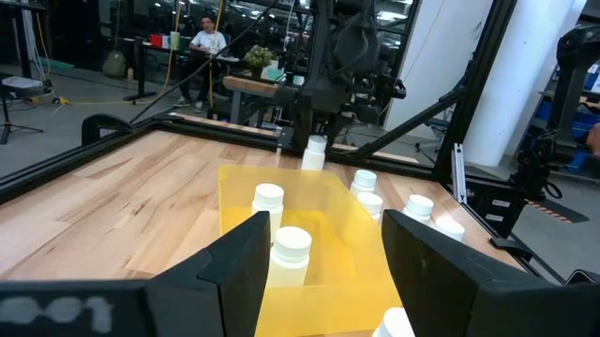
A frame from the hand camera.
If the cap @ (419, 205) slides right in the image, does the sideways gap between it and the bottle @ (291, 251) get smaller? no
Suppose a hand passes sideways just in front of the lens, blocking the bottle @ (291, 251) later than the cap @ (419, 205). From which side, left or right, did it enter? right
